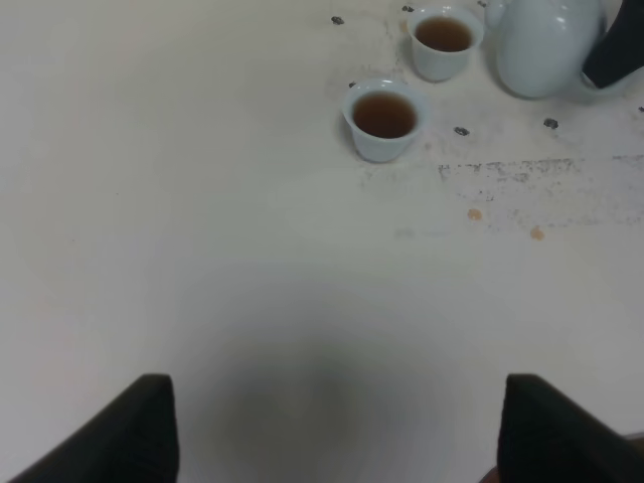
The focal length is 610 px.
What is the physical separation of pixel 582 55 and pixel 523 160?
80 millimetres

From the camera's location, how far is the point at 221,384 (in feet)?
1.096

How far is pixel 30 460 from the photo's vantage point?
30.7 cm

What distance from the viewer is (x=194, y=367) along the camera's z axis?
1.111 ft

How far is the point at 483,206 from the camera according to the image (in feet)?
1.346

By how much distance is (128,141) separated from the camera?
0.425 meters

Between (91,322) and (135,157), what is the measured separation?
0.124m

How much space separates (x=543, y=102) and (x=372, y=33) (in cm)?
14.7

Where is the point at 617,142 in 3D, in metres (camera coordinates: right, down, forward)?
(0.211, -0.075, 0.448)

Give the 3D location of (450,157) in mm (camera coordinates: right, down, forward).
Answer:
(87, -62, 432)

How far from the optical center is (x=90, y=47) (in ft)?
1.557

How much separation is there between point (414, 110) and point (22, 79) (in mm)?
286

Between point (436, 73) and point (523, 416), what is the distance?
39.2 centimetres

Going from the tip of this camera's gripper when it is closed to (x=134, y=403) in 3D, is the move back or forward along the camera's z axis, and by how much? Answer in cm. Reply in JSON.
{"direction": "back", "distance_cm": 2.0}

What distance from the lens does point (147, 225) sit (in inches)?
15.25

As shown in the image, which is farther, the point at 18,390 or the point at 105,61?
the point at 105,61

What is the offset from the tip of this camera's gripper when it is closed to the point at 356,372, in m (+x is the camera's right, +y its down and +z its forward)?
(0.013, 0.041, 0.219)

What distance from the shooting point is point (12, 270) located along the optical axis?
14.34 inches

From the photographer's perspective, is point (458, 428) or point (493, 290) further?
point (493, 290)

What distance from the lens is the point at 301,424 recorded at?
1.069 ft

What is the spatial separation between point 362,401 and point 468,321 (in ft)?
0.268

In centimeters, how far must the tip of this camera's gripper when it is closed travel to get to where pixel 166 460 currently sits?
3.6

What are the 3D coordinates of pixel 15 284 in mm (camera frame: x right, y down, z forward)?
(-182, 23, 359)

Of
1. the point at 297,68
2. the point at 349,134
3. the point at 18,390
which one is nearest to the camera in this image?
the point at 18,390

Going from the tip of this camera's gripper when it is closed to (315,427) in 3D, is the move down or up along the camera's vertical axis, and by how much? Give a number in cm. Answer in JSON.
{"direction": "down", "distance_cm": 6.6}

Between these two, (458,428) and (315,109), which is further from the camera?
(315,109)

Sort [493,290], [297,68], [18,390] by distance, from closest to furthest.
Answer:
[18,390] < [493,290] < [297,68]
